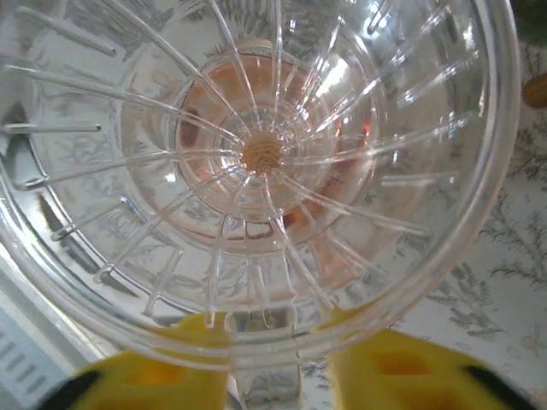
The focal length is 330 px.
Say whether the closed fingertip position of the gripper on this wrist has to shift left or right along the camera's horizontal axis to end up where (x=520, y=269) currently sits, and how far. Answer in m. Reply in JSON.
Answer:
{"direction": "right", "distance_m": 0.165}

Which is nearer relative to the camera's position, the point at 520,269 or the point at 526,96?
the point at 526,96

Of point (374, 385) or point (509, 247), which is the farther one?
point (509, 247)

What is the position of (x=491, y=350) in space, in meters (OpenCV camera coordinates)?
(0.147, 0.100, 0.226)

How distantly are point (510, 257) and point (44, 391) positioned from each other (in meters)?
0.34

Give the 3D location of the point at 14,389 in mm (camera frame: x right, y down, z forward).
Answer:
(-188, 133, 238)

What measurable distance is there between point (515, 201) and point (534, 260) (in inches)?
1.68

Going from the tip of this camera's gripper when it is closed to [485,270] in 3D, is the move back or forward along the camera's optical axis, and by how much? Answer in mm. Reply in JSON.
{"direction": "forward", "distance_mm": 131}

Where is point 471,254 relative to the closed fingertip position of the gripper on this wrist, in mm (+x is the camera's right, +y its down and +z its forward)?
(131, -2, 131)

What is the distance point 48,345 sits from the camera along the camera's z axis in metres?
0.24

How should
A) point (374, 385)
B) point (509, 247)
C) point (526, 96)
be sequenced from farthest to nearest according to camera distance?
1. point (509, 247)
2. point (526, 96)
3. point (374, 385)

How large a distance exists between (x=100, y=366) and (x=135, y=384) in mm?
10

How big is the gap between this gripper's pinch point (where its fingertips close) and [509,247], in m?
0.20

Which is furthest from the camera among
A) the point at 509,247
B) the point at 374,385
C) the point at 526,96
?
the point at 509,247

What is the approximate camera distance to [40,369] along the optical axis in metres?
0.24

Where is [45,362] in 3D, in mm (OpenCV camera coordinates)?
(-165, 113, 237)

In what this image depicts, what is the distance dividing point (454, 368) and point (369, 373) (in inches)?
0.61

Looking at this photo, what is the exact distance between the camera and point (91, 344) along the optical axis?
23.4 cm

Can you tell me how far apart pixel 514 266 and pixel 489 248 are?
0.071 feet

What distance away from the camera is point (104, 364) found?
0.217 feet

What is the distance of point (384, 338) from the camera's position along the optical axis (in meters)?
0.08

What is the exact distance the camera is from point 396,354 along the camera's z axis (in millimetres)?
71

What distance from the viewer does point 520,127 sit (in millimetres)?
221

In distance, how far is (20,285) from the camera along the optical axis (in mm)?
234

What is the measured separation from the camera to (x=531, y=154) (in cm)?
22.1

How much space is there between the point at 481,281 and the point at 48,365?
0.31 metres

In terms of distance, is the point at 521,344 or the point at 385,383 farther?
the point at 521,344
